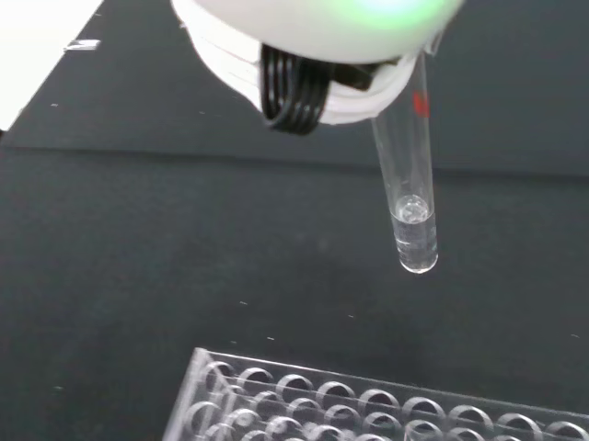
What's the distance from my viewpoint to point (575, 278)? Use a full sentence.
Point (575, 278) is at a depth of 0.417 m.
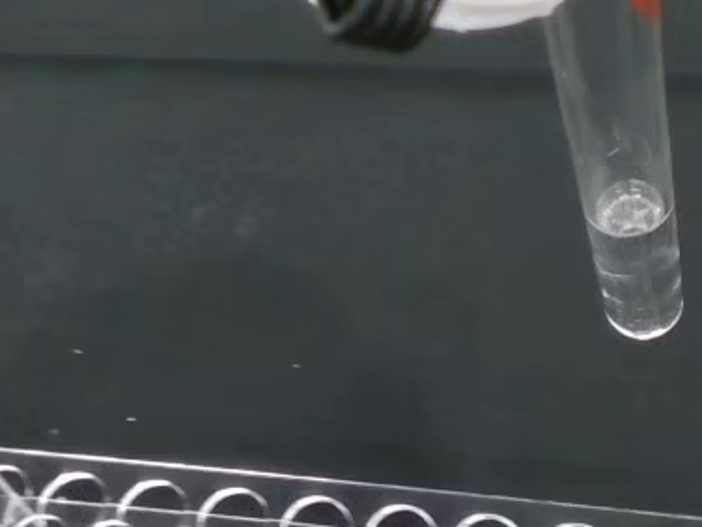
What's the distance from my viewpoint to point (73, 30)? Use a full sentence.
Point (73, 30) is at a depth of 0.555 m.
